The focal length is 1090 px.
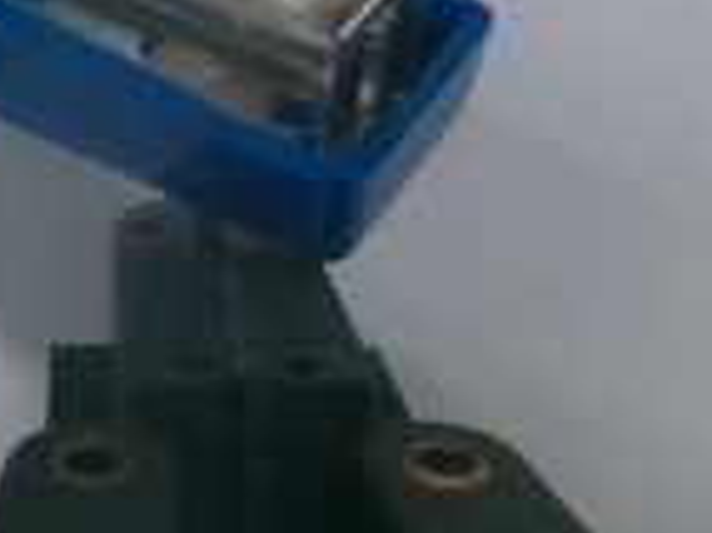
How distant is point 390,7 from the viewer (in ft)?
0.26

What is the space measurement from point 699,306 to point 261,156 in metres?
0.08

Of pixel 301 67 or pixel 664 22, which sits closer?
pixel 301 67

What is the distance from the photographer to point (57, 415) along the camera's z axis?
79 mm

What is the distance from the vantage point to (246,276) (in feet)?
0.29

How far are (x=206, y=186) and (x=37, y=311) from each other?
0.159ft

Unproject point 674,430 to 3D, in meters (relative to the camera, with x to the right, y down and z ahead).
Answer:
(0.034, 0.018, 0.132)

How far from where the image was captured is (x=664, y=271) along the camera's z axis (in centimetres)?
14.3

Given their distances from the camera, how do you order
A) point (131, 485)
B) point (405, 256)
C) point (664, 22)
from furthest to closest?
1. point (664, 22)
2. point (405, 256)
3. point (131, 485)

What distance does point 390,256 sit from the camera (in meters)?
0.14

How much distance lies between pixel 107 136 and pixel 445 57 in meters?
0.03

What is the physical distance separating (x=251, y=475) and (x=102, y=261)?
5.4 cm

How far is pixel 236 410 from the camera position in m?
0.08

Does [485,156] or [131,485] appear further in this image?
[485,156]

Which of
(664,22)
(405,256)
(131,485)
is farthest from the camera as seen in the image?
(664,22)

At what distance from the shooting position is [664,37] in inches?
6.46

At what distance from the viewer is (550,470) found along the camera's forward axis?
126 mm

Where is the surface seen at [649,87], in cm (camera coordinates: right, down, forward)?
(3.8, -2.5, 15.8)

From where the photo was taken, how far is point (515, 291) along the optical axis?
0.14 m

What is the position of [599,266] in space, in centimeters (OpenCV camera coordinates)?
(2.8, 0.0, 14.1)
